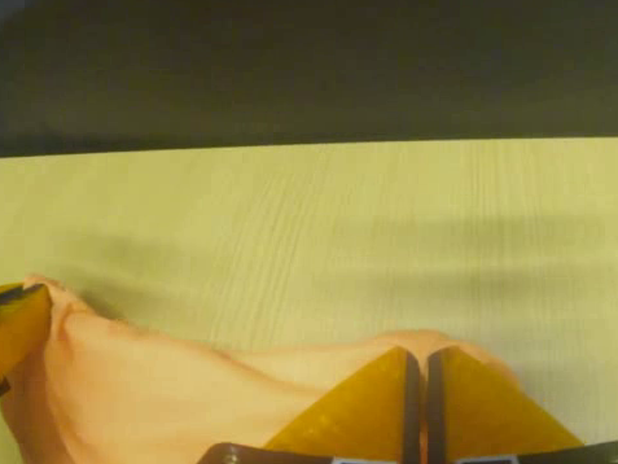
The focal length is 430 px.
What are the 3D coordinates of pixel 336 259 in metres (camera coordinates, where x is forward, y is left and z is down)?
(0.235, -0.015, 0.018)

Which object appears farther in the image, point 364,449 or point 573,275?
point 573,275

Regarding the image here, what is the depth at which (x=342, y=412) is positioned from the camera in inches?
4.15

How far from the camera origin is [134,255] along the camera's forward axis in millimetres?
283

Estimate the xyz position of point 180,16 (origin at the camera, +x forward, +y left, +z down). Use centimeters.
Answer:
(20.9, 8.5, -13.7)

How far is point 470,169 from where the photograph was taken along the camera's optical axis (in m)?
0.245

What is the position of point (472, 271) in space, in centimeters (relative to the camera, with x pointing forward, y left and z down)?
(20.3, -8.3, 2.5)

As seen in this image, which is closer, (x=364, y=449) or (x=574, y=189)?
(x=364, y=449)

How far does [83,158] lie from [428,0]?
375 mm

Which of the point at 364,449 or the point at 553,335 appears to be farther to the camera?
the point at 553,335

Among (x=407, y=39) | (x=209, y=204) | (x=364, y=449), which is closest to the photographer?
(x=364, y=449)

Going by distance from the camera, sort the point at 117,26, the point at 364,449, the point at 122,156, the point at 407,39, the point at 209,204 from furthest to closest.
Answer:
the point at 122,156 > the point at 209,204 > the point at 117,26 > the point at 407,39 > the point at 364,449

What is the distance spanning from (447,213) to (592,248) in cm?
8.7

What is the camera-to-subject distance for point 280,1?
0.614 ft

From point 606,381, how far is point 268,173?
255 mm

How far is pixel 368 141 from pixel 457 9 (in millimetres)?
133

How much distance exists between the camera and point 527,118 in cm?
22.4

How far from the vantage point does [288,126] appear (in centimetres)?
28.7

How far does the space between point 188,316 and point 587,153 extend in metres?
0.277

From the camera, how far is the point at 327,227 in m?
0.251

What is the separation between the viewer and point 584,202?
0.202 m

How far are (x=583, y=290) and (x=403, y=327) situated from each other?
0.306ft

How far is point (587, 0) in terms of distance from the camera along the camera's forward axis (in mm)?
134
